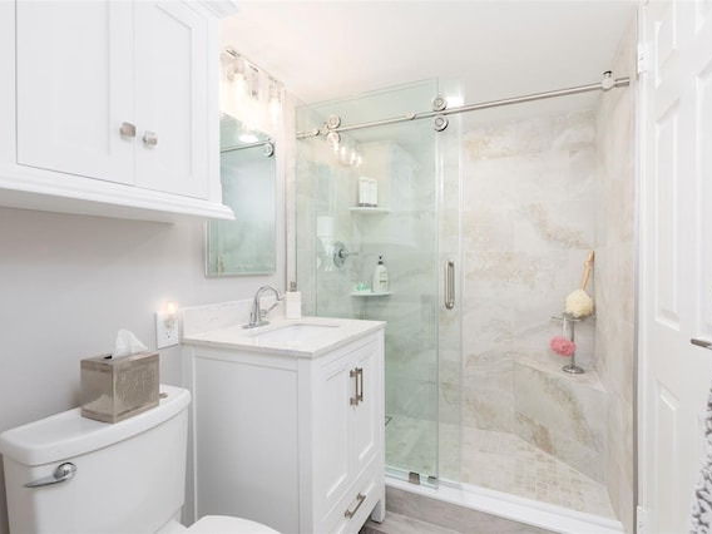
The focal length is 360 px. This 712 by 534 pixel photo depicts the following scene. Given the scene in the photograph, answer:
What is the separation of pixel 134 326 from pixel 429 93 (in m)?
1.68

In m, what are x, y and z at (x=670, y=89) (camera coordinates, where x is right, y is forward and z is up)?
(0.98, 1.10, 0.55)

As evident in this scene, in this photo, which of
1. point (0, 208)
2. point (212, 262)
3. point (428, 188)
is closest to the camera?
point (0, 208)

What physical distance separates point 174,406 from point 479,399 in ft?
7.32

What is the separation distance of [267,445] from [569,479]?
177cm

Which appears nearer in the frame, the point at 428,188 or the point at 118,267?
the point at 118,267

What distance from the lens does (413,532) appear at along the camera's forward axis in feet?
5.24

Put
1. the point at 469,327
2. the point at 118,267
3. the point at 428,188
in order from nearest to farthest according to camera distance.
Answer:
the point at 118,267, the point at 428,188, the point at 469,327

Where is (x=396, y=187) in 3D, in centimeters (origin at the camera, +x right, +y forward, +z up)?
(23, 200, 45)

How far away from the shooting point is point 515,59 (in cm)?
178

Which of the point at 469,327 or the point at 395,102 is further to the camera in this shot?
the point at 469,327

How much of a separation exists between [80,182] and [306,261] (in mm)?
1349

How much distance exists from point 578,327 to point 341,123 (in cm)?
206

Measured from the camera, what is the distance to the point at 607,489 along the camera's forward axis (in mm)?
1862

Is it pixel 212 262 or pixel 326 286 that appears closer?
pixel 212 262

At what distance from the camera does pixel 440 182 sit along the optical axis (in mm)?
1852

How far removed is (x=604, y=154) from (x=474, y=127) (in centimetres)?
95

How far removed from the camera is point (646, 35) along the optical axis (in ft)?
4.32

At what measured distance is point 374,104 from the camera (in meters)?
1.96

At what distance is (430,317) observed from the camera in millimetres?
1907

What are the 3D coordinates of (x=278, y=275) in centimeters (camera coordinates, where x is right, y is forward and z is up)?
(-42, 195, -4)

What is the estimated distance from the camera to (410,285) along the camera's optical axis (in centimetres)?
198

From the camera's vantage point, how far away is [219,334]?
4.66 ft
